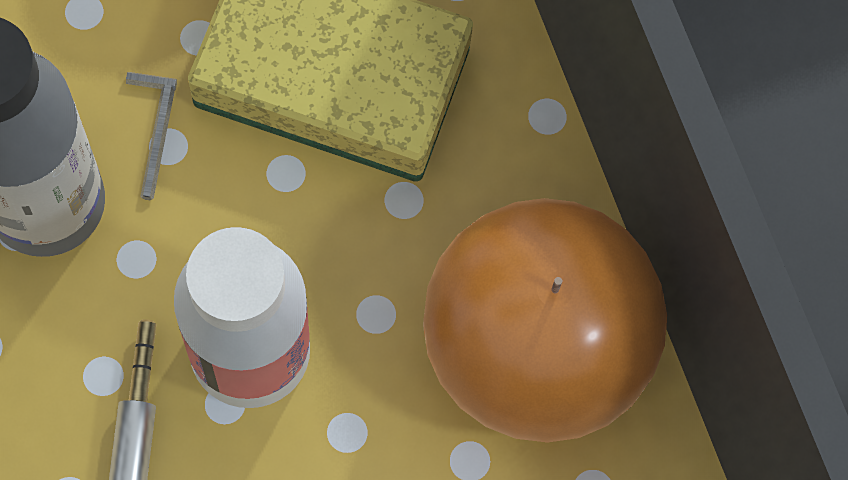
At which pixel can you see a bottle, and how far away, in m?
[243, 318], 0.618 m

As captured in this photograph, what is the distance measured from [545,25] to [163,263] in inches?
6.55

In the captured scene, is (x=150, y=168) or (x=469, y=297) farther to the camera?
(x=150, y=168)

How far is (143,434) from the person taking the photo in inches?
27.20

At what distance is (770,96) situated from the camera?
2.443 feet

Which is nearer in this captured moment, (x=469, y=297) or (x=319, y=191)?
(x=469, y=297)

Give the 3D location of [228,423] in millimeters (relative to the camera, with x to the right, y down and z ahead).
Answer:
(-68, 64, 705)

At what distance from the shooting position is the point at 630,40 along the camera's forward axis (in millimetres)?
643

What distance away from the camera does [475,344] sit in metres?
0.649

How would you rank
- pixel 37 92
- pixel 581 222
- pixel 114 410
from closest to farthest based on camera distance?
pixel 37 92
pixel 581 222
pixel 114 410

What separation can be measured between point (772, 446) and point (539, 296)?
0.087 m

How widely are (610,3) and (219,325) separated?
0.533ft

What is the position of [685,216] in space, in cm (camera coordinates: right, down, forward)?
(8.3, -0.7, 64.6)

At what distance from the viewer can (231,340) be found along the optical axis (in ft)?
2.084

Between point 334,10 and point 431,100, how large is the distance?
0.049 m

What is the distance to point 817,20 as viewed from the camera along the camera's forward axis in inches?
29.70

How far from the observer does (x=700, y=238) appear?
63.7 centimetres

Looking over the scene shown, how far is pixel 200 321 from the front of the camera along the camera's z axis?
635 millimetres

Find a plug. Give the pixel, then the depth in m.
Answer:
(136, 414), 0.691 m
